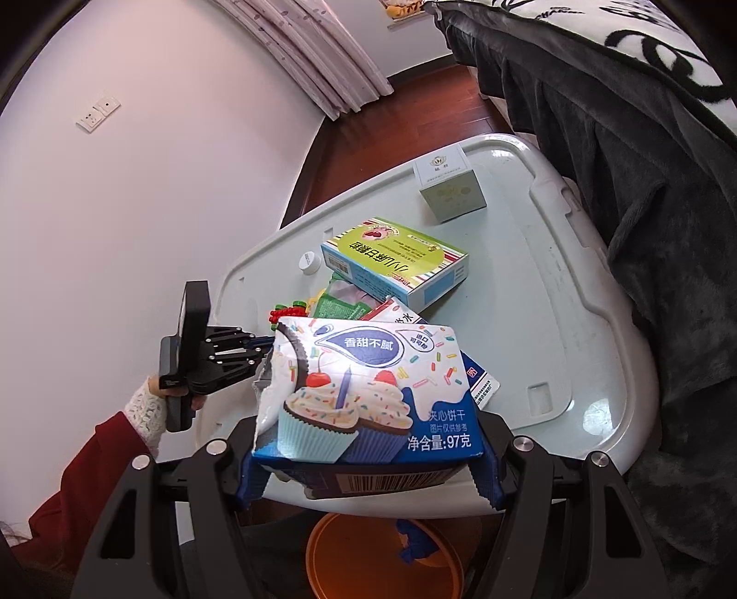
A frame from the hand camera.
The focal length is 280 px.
Input: Could you check which is nearer to the camera, the blue cupcake biscuit packet at column 369, row 392 or point column 320, row 215?
Output: blue cupcake biscuit packet at column 369, row 392
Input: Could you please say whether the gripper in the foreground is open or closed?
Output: Partly open, around a box
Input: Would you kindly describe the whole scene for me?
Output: A pale table with rounded corners stands in a room beside a bed with dark grey covers, with several small boxes and other items on it. A black gripper is in the foreground with a colourful biscuit box between its jaws, and at the left a person in a red sleeve holds another black device. An orange bin sits below the table edge, and there is a reddish-brown floor and a pale curtain in the background.
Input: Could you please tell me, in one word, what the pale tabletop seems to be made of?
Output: Plastic
